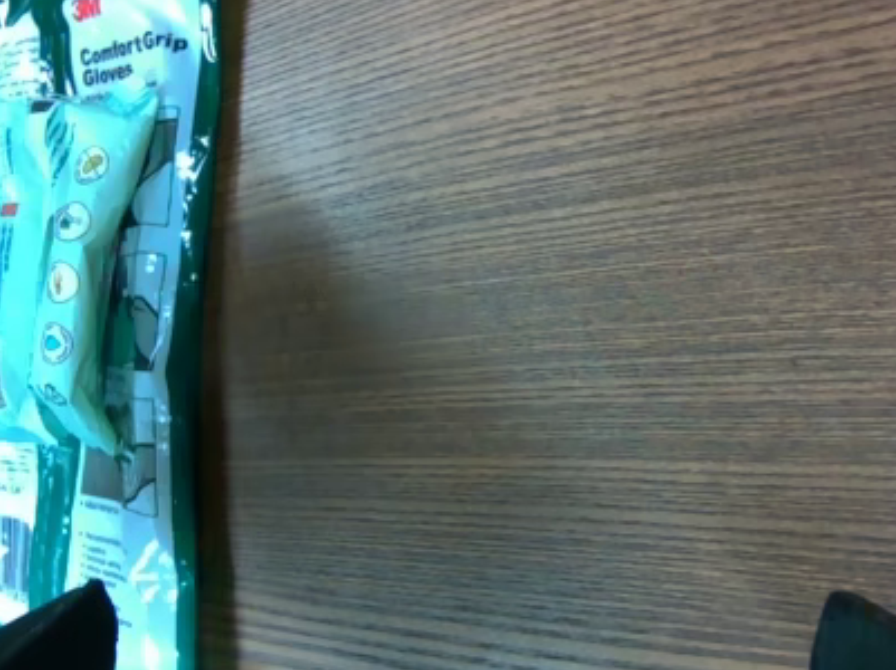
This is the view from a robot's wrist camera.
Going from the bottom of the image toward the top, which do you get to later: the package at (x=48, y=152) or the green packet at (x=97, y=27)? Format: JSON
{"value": "the green packet"}

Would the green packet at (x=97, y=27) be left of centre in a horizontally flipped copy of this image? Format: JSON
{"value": "no"}

